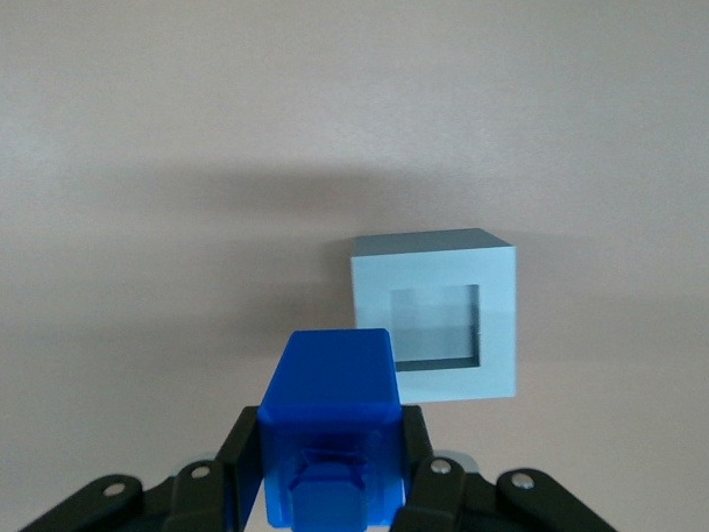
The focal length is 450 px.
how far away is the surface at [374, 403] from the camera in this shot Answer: approximately 14.4 cm
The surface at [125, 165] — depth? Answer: approximately 31.8 cm
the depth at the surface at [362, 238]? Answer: approximately 31.6 cm
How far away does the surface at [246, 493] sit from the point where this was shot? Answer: approximately 12.4 cm
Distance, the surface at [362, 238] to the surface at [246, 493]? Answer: approximately 21.2 cm
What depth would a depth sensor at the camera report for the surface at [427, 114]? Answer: approximately 30.6 cm
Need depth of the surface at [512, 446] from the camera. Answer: approximately 35.2 cm
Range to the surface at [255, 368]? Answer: approximately 34.4 cm
